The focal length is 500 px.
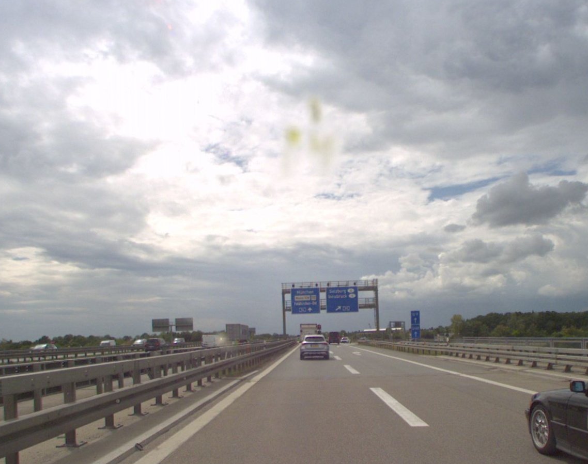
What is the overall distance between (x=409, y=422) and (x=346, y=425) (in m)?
1.10

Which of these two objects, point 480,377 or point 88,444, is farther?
point 480,377

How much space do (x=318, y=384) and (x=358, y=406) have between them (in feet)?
15.5

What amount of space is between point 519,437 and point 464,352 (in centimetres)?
2296

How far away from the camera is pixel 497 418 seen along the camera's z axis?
26.9ft

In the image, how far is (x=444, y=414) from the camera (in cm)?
876

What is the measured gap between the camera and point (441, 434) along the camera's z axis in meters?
7.05

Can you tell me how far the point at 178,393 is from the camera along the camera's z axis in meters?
11.7

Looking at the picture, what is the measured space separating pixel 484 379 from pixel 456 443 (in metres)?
10.0

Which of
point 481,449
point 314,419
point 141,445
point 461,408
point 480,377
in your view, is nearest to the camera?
point 481,449

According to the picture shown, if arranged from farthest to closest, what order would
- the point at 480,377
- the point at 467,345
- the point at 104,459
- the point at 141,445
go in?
the point at 467,345
the point at 480,377
the point at 141,445
the point at 104,459

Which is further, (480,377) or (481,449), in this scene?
(480,377)

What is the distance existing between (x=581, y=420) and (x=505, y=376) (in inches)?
500

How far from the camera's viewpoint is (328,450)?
242 inches

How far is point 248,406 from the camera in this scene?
33.8ft

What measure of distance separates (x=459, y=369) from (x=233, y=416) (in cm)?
1400

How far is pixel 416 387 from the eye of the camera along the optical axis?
43.4 feet

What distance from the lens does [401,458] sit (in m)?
5.70

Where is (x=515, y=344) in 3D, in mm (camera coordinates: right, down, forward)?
(9732, 4823, 21191)

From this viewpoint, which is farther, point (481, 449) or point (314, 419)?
point (314, 419)

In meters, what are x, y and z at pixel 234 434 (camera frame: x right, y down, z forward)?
(-0.91, 3.04, 7.27)

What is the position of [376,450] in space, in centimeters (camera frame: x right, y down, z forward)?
(108, 278, 610)

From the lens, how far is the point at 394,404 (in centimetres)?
1023
